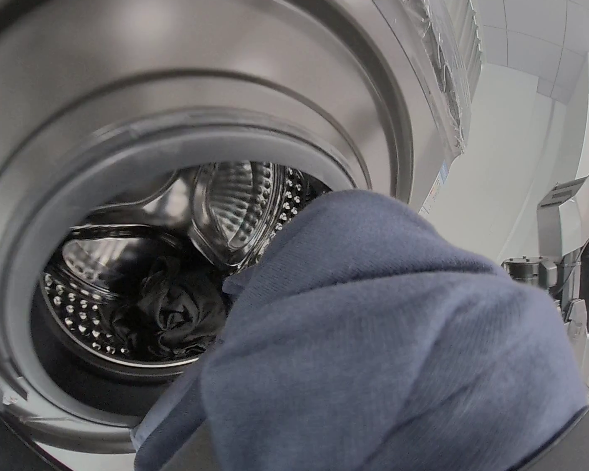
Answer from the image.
**Does the spot at pixel (x=282, y=119) or the spot at pixel (x=188, y=189) sit farther from the camera?**
Checking the spot at pixel (x=282, y=119) against the spot at pixel (x=188, y=189), the farther from the camera turns out to be the spot at pixel (x=188, y=189).

**For this image, is the camera closer to the spot at pixel (x=229, y=220) or not, when compared with the spot at pixel (x=319, y=68)? Yes or no?**
no

**The spot at pixel (x=276, y=45) or the spot at pixel (x=137, y=254), which one's closer?**
Out of the spot at pixel (x=137, y=254) and the spot at pixel (x=276, y=45), closest to the camera is the spot at pixel (x=276, y=45).

**I'd like the distance from the camera to the spot at pixel (x=406, y=179). Round it.**
The distance between the lens and the spot at pixel (x=406, y=179) is 21 cm.

